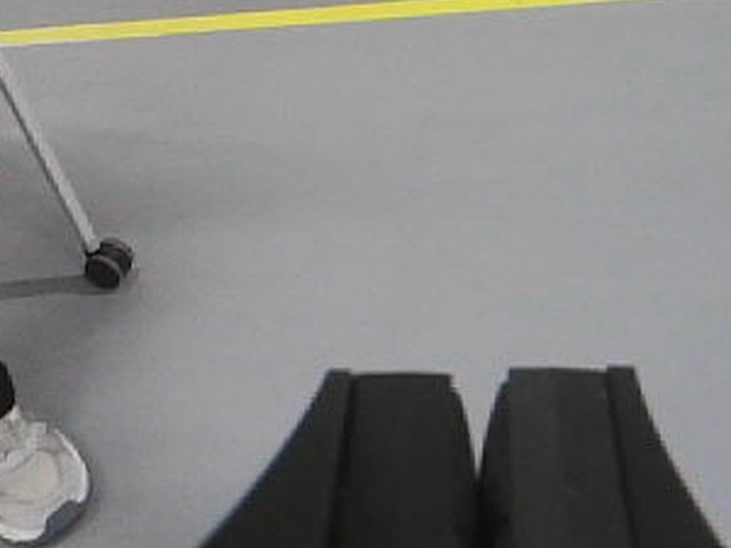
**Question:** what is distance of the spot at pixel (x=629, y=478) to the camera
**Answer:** ~0.111m

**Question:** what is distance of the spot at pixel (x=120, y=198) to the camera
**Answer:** ~1.698m

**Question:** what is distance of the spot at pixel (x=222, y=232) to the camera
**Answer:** ~1.599m

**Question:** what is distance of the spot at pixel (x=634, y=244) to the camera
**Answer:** ~1.439m

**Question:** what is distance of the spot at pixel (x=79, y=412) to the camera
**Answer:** ~1.406m

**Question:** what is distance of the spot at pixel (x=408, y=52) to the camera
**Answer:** ~1.856m

